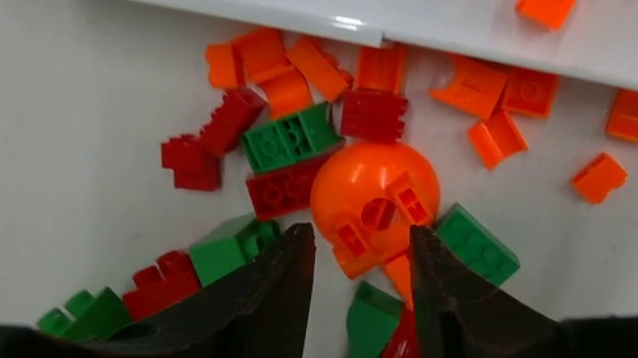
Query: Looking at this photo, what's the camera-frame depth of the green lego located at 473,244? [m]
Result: 0.183 meters.
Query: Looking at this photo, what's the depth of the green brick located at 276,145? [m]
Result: 0.178 meters.
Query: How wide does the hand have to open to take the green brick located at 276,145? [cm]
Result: 1.6 centimeters.
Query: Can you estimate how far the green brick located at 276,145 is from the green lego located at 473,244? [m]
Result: 0.078 meters.
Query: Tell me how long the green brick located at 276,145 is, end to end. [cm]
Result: 3.2 centimeters.
